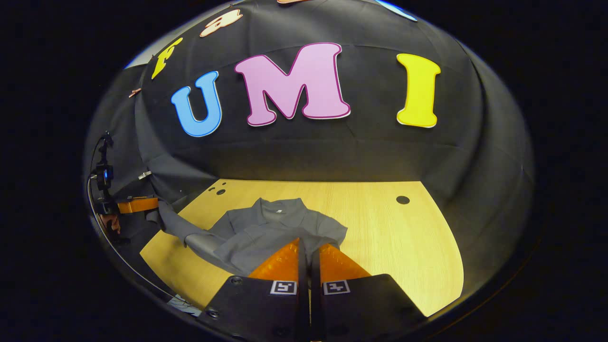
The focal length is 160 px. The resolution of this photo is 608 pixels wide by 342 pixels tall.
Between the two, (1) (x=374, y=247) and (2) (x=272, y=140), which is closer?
(1) (x=374, y=247)

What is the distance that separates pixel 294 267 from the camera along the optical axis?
0.091m

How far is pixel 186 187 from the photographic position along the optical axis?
73.6 centimetres

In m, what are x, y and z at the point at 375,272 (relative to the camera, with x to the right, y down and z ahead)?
(0.163, 0.256, 0.256)

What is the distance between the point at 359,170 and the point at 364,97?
319 millimetres

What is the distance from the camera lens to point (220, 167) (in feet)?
2.320

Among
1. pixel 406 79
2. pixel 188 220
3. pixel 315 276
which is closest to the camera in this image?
pixel 315 276

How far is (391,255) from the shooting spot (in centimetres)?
28.8

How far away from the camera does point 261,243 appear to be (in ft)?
0.563

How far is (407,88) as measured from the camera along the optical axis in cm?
31.6

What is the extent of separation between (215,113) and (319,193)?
1.810 ft

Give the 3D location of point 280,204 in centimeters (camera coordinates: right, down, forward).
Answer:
(-8.8, 12.4, 54.4)

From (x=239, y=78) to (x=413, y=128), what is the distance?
2.064ft

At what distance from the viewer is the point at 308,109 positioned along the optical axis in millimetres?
438

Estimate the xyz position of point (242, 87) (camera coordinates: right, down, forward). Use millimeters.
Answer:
(-214, -341, 406)

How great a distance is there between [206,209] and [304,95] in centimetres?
65.6

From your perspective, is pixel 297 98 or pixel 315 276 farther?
pixel 297 98

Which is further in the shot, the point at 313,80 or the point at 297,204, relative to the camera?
the point at 297,204

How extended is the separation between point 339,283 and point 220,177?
2.891ft

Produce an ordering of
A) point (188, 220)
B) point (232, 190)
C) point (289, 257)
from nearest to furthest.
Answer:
point (289, 257) → point (188, 220) → point (232, 190)

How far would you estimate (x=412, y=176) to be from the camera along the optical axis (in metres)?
0.540

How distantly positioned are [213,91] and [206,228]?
591 millimetres

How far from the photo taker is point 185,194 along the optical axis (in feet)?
2.458
